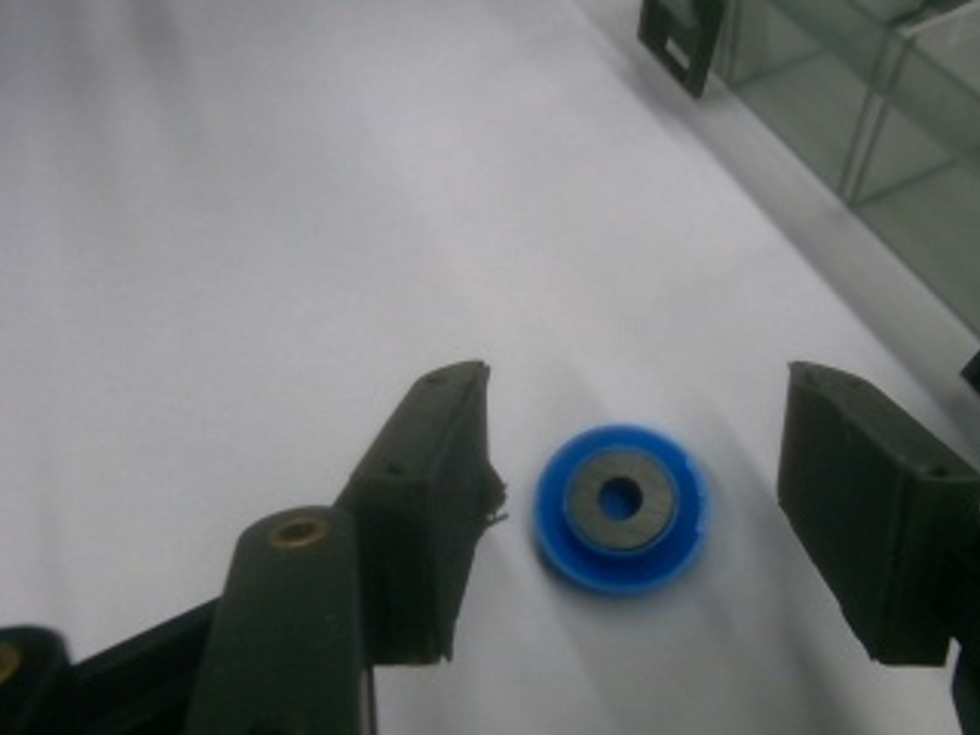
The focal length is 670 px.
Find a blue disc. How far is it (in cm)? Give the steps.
Location: (620, 522)
Edge pixels: (537, 509), (708, 509)
Size in the image = 708 - 537 = 171 px
Physical size ≈ 2.8 cm
Depth = focal length × physical size / size in the image = 670 × 2.8 / 171 = 11.0 cm
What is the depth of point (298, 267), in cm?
15.3
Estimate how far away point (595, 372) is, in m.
0.13
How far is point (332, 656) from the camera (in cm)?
4.9
